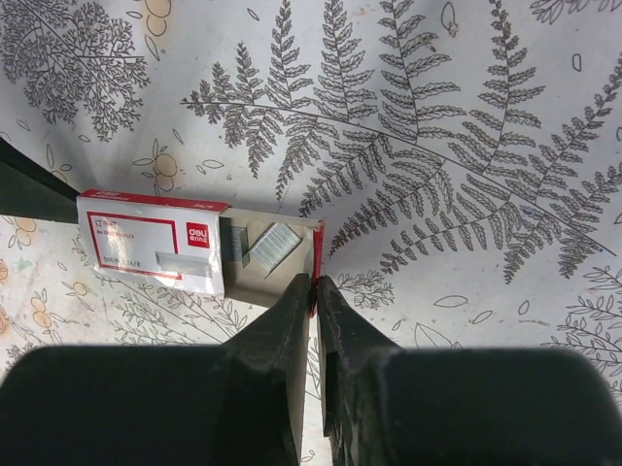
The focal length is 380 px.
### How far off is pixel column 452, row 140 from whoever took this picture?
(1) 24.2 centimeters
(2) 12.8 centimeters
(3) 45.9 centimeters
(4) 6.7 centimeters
2

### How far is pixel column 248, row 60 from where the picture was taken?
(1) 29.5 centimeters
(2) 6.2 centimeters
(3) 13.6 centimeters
3

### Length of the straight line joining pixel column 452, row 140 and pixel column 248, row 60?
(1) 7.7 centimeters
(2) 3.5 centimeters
1

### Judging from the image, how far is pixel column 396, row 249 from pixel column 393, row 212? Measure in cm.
1.5 centimeters

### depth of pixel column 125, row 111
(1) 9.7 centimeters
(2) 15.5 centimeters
2

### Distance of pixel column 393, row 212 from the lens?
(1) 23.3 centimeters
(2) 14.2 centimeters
2

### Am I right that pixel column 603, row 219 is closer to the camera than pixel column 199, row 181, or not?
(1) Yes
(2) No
1

